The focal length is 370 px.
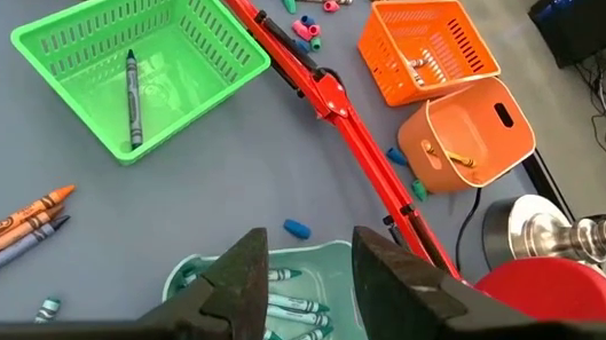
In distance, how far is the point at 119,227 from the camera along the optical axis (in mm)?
271

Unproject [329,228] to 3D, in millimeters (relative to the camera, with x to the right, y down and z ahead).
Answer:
(24, 55, 355)

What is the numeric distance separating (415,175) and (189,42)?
0.28 m

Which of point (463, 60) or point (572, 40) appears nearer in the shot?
point (463, 60)

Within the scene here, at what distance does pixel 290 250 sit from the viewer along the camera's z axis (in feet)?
0.94

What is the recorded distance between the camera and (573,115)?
96.05 inches

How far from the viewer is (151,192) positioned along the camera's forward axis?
0.29 metres

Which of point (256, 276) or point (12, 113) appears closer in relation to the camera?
point (256, 276)

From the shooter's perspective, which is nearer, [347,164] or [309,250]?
[309,250]

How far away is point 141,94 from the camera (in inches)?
12.26

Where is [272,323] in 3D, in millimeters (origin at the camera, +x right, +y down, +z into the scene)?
(-25, 124, 295)

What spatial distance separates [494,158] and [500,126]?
0.04 metres

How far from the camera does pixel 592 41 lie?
8.000 feet

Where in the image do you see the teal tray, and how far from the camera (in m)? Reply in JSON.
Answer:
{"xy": [292, 310], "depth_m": 0.304}

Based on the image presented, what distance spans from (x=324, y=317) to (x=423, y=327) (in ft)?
0.86

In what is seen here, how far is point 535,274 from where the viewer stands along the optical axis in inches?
13.09

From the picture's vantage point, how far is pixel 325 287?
0.32 m

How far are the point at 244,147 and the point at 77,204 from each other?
0.14m
